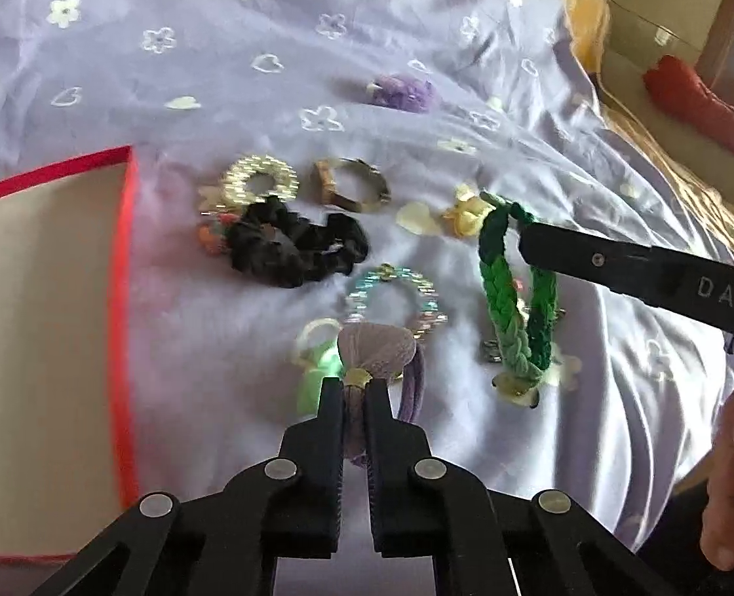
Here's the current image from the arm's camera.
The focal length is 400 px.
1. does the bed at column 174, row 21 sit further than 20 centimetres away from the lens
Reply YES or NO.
YES
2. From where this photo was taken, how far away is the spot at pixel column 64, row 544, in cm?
Estimated at 11.4 centimetres.
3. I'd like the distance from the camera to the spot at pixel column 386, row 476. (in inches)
Somewhere near 3.1 inches.
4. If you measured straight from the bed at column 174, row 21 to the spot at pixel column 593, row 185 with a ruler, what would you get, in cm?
Estimated: 54.9 centimetres.
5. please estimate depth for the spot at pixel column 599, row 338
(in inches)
Close to 9.2 inches.
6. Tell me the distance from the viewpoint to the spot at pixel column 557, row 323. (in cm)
That's 25.9 centimetres.
